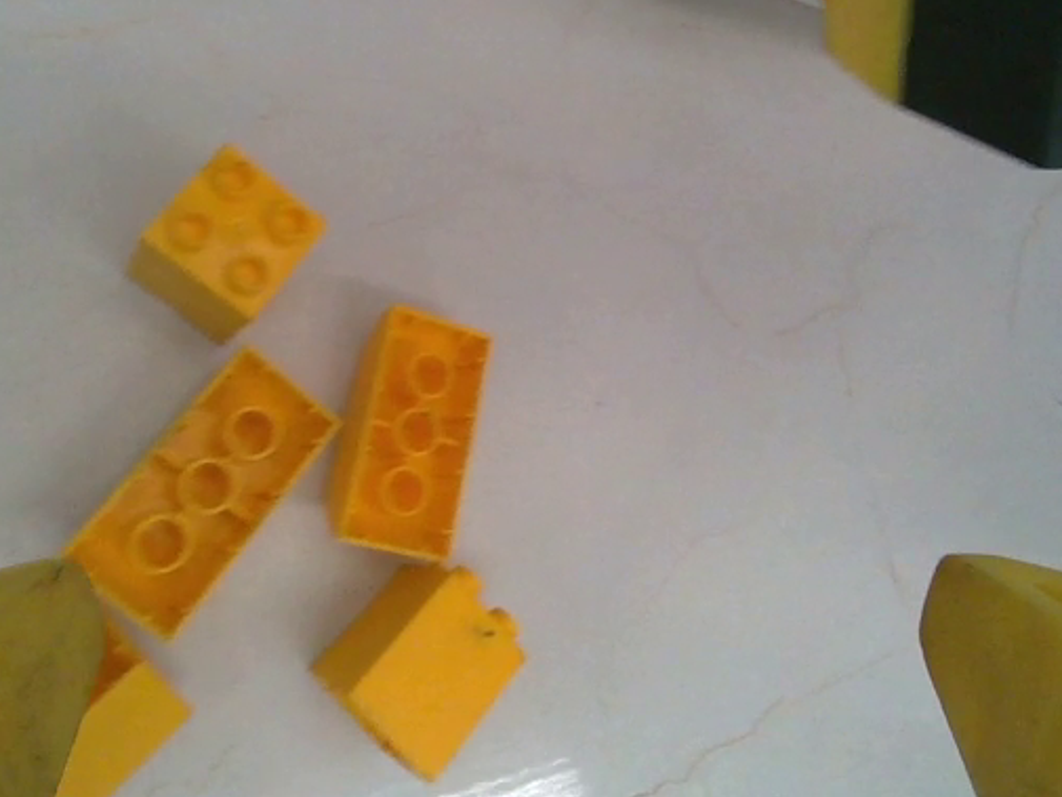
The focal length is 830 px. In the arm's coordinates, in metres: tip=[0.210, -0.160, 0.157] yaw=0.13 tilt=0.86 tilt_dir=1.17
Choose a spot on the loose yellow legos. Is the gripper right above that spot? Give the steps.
Loose yellow legos: pixel (411, 432)
Going straight down, the gripper lands at: (231, 558)
Gap right in the image ≈ 0.042 m
Gap up in the image ≈ 0.033 m
Image right, in the arm's axes = (cos(yaw), sin(yaw)) = (cos(0.13), sin(0.13)) = (0.992, 0.130)
Image up, in the arm's axes = (-sin(yaw), cos(yaw)) = (-0.130, 0.992)
Move = gap right × image right + gap up × image up = 0.042 × (0.992, 0.130) + 0.033 × (-0.130, 0.992) = (0.037, 0.038) m
New position = tip + move = (0.210, -0.160) + (0.037, 0.038) = (0.247, -0.122) m
Length of the move = √(0.037² + 0.038²) = 0.053 m
Lined up (within 0.02 m)? 0.053 ≥ 0.02, so no
